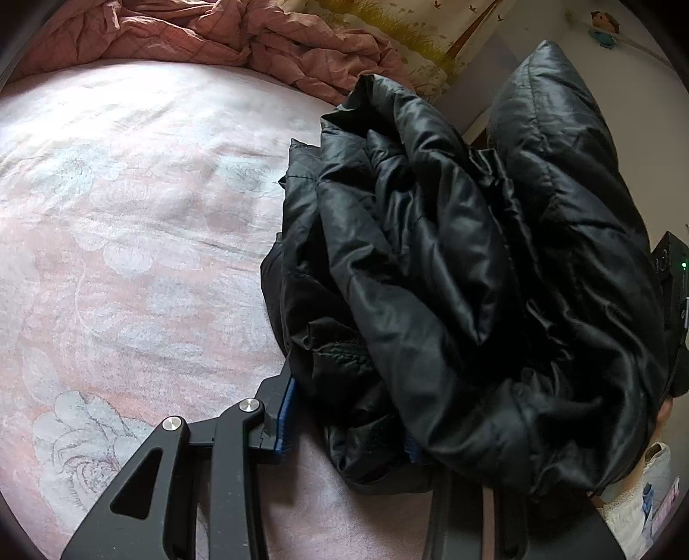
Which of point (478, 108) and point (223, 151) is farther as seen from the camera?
point (478, 108)

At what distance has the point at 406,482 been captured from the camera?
81mm

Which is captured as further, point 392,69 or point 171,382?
point 392,69

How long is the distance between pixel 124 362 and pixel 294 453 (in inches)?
3.12

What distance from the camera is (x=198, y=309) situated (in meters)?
0.110

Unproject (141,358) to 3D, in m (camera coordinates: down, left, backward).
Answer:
(0.028, 0.080, -0.081)

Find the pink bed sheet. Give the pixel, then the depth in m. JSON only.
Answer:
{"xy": [129, 216], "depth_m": 0.111}

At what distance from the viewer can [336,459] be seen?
0.281 ft

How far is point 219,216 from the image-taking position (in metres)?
0.152

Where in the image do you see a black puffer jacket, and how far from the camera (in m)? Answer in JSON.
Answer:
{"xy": [452, 275], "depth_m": 0.067}

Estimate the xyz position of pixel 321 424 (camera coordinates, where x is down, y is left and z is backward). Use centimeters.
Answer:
(5.6, 0.8, -9.9)

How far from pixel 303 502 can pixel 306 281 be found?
0.293 feet

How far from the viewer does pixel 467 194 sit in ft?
0.215

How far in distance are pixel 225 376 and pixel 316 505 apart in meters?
0.067

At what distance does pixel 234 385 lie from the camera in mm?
99

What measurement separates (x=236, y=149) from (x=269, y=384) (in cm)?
21.8

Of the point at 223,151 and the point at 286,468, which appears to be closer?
the point at 286,468

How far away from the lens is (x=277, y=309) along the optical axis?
118 millimetres

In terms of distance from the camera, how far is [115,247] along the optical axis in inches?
3.81
